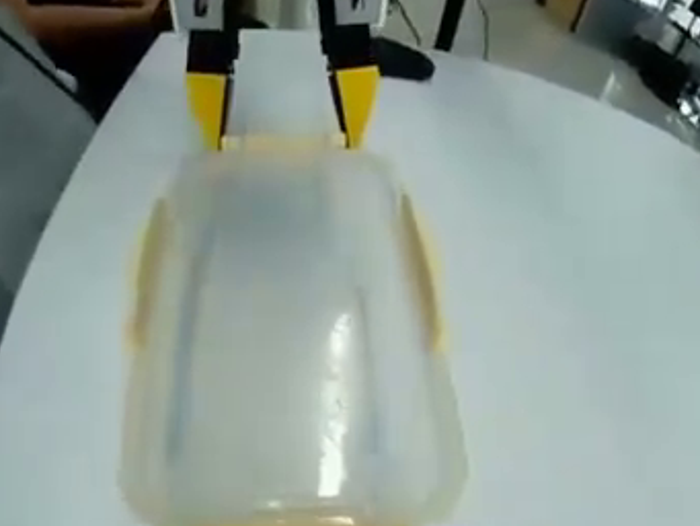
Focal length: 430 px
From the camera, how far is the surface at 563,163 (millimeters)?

447

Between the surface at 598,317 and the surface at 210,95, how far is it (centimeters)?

31.7

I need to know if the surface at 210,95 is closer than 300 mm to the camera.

Yes

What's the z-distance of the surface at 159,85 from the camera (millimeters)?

411

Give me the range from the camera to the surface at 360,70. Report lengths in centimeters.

19.7

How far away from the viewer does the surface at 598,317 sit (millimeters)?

313

